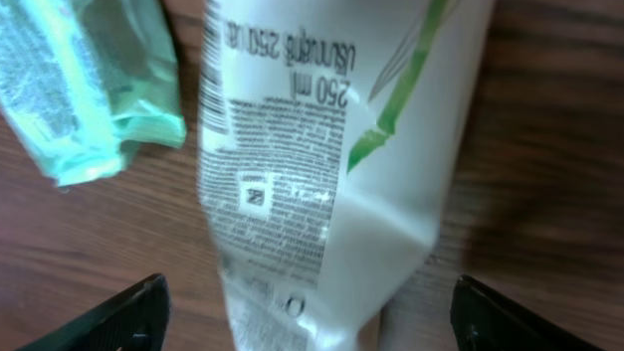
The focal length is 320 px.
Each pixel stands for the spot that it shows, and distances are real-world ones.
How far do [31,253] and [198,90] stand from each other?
18.8 cm

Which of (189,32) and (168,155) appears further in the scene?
(168,155)

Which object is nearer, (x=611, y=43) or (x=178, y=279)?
(x=611, y=43)

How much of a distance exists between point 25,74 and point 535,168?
0.150 m

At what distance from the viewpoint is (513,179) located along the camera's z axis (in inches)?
3.50

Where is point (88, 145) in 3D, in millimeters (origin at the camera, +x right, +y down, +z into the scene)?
(-75, -10, 107)

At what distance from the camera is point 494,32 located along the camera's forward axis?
7.7 centimetres

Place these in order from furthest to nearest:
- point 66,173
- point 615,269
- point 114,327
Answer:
point 66,173 → point 615,269 → point 114,327

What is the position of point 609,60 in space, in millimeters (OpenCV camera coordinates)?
(67, -26, 73)

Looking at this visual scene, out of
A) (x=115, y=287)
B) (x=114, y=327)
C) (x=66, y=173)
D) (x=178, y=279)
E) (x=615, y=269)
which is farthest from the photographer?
(x=115, y=287)

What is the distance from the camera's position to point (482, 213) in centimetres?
9.6

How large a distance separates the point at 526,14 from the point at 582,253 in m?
0.067

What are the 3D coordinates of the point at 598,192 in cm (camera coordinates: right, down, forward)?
(7.4, 0.4, 8.3)

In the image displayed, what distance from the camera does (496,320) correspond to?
0.241 ft

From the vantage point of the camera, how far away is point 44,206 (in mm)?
179

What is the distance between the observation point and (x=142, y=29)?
0.098 m

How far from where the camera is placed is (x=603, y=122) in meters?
0.077

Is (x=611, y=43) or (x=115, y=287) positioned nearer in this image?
(x=611, y=43)

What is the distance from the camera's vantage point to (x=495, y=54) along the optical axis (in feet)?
0.258

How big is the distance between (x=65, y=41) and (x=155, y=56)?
0.023m

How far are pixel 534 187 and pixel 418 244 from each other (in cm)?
3.7

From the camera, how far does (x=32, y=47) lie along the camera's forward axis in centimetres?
9.3

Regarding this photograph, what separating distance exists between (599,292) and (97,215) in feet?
0.680
